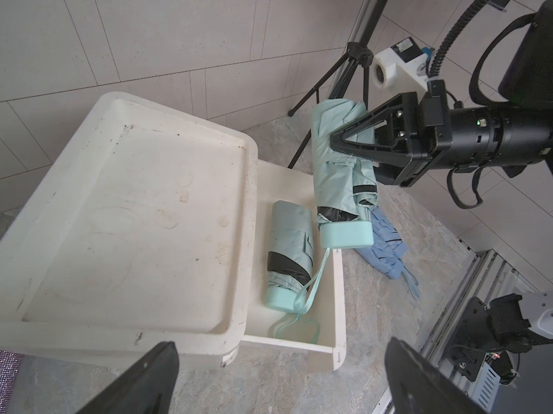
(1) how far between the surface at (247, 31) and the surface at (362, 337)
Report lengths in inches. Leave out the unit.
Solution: 27.0
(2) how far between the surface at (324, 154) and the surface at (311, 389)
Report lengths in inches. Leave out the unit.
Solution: 15.4
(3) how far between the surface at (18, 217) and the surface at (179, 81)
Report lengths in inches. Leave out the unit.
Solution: 16.6
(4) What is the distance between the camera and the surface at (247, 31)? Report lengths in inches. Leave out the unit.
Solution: 21.5
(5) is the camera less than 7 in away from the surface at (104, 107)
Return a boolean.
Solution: false
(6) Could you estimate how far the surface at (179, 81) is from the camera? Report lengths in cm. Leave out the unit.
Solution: 52.5
